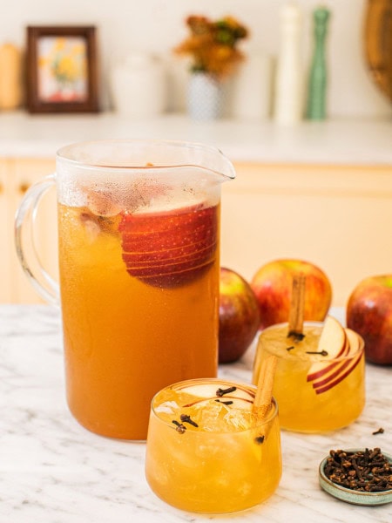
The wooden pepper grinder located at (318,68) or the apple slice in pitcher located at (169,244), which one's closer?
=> apple slice in pitcher
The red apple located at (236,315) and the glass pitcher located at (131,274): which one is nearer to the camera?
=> glass pitcher
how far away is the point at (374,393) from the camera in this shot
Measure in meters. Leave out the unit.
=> 1.058
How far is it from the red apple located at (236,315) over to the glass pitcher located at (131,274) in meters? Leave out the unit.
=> 0.197
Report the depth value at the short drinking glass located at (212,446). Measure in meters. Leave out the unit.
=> 0.852
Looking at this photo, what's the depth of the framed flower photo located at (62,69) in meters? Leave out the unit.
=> 2.448
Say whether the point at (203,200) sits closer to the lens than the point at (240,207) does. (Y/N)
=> Y.
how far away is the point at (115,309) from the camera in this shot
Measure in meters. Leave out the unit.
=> 0.935
